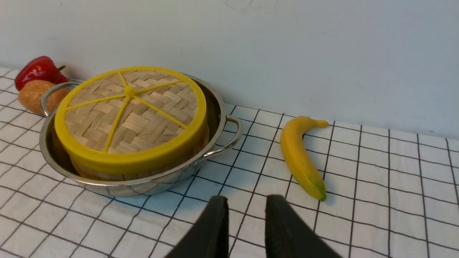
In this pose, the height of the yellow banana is 3.3 cm.
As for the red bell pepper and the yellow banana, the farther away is the red bell pepper.
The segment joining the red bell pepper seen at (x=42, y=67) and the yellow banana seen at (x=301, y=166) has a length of 53.2 cm.
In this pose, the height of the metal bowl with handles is 7.2 cm.
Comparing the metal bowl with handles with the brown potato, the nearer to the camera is the metal bowl with handles.
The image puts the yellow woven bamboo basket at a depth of 45.6 cm.
